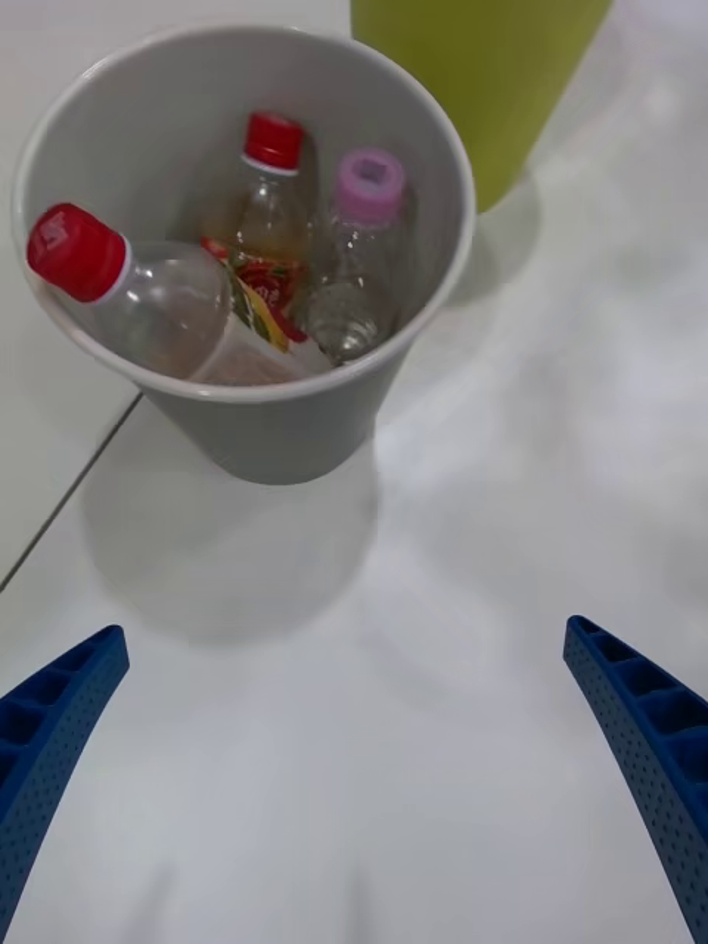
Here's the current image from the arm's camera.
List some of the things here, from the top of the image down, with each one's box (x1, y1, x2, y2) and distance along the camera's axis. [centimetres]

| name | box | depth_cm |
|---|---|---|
| yellow-green container | [351, 0, 611, 211] | 37.3 |
| gray bucket | [13, 25, 475, 484] | 31.1 |
| plastic bottle | [202, 112, 310, 333] | 33.4 |
| plastic bottle | [296, 149, 410, 364] | 30.2 |
| plastic bottle | [27, 204, 232, 379] | 24.4 |

